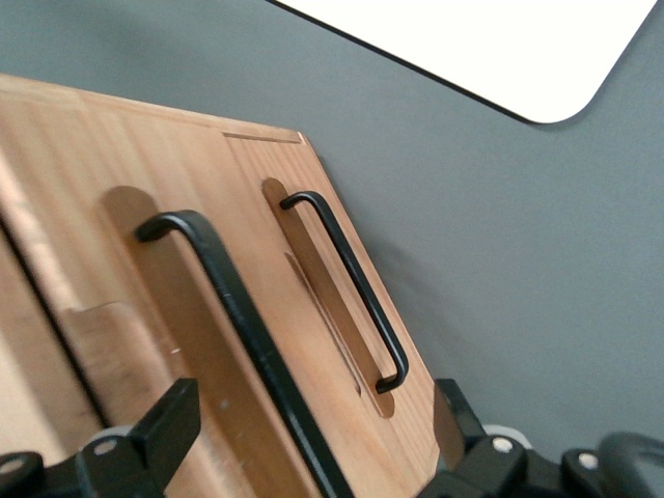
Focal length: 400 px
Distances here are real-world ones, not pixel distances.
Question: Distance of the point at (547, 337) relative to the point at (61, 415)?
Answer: 39.0 centimeters.

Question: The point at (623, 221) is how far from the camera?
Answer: 34.2 centimeters.

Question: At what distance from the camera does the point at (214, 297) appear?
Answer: 18.8 centimeters.

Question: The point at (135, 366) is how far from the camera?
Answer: 14.6 centimeters.

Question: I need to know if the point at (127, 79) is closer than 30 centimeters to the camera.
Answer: No.

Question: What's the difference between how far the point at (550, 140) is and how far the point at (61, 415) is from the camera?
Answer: 22.6 centimeters.

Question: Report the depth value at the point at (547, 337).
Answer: 38.3 centimeters.

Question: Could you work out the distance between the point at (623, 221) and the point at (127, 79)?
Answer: 57.2 centimeters.

